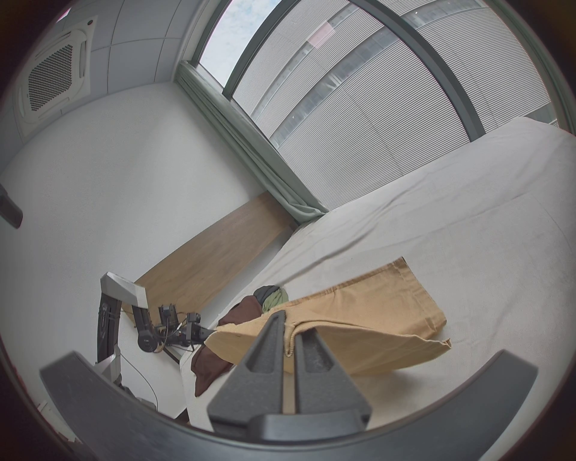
The distance between the lens and the point at (409, 162) is 80.7 cm.
Seen from the camera, of the point at (263, 210) and the point at (335, 135) the further one is the point at (263, 210).
The distance between the camera and the point at (277, 237) comes out to 136.6 cm.
From the camera, the point at (164, 127) is more distant than the point at (381, 131) by 22.5 cm.
The estimated distance from the point at (164, 127) to the point at (263, 210) is 124.7 cm.
The straight-line distance between the point at (277, 237) and the point at (215, 220) is 54.5 cm.
The actual distance between the point at (335, 135) and the point at (409, 162) is close to 54.2 cm.
